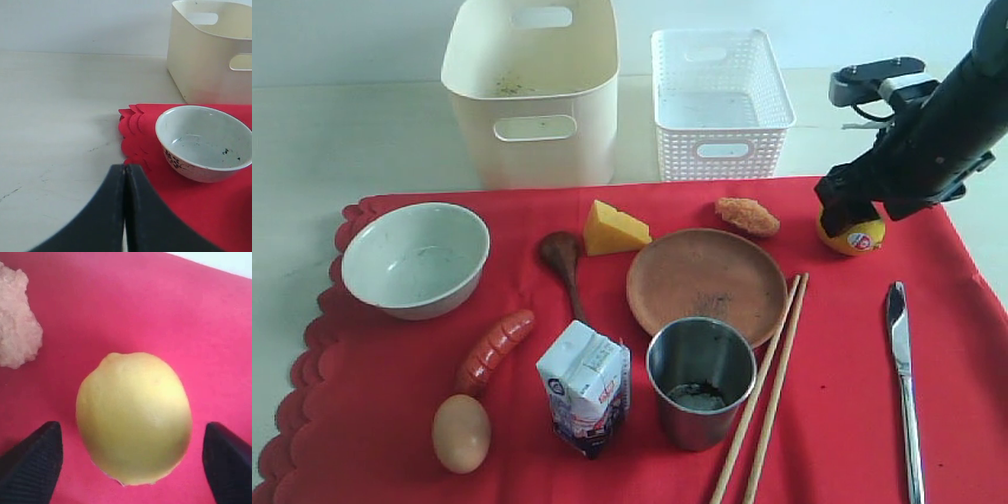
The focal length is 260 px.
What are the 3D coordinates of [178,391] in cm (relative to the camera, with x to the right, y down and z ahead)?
(2.5, 0.6, 12.2)

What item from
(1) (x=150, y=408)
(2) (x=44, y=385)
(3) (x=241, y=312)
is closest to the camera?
(1) (x=150, y=408)

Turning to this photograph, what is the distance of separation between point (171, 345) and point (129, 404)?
0.190ft

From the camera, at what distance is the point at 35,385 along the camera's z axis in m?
0.16

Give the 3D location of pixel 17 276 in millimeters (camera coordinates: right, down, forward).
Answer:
(-61, -57, 149)

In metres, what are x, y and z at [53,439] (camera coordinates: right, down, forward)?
(-0.029, 0.024, 0.107)

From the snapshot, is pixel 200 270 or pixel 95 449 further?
pixel 200 270

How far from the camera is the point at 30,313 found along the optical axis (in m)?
0.15

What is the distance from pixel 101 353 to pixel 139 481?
0.246ft

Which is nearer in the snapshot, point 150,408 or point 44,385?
point 150,408

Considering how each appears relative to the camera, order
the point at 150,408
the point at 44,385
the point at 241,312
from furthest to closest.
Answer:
the point at 44,385
the point at 241,312
the point at 150,408

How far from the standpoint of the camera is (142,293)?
5.87 inches

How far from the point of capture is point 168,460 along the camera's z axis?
0.12m

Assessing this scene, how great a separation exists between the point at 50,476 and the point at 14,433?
0.07 m

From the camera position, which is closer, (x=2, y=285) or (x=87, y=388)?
(x=87, y=388)

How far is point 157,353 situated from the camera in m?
0.15

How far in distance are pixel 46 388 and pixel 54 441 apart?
61mm

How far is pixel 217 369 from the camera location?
15.0cm

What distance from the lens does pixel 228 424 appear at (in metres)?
0.15

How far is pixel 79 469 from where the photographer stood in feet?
0.54

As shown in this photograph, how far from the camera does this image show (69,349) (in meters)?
0.16

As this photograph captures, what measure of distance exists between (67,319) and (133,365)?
61 mm

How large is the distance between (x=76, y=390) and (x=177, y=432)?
0.07 meters
